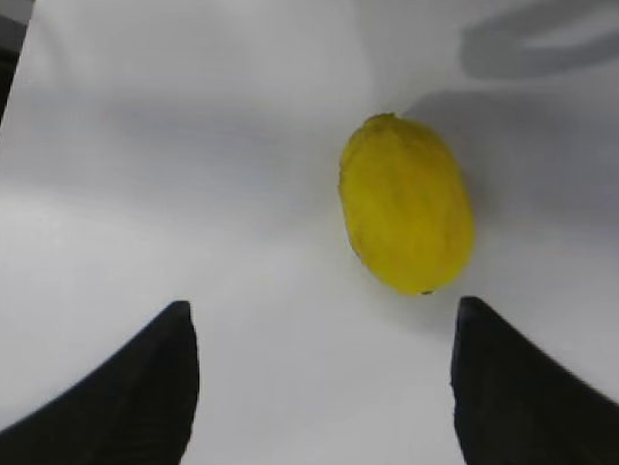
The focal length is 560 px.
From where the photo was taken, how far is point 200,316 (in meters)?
0.261

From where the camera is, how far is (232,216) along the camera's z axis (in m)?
0.264

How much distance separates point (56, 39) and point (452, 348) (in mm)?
238

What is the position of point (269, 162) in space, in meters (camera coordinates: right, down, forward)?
(-0.019, -0.033, 0.263)

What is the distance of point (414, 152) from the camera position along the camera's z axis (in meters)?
0.205

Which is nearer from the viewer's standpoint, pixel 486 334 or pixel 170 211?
pixel 486 334

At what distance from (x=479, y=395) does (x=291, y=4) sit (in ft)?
0.724

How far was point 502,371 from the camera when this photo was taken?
0.089 metres

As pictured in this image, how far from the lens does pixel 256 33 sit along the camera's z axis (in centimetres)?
26.9

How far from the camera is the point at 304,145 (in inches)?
10.30

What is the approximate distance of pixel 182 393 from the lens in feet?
0.358

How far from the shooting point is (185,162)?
26.8cm

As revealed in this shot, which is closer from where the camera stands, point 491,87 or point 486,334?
point 486,334

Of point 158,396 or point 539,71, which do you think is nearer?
point 158,396

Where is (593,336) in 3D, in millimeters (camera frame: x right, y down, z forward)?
(120, 44, 236)

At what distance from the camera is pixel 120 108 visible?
0.274m

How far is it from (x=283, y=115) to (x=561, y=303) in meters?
0.149

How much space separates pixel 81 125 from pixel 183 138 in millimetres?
51

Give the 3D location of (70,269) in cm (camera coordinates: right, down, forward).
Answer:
(-11.3, 1.7, 27.2)

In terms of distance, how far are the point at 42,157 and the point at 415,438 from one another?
216mm

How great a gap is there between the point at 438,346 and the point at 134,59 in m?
0.196
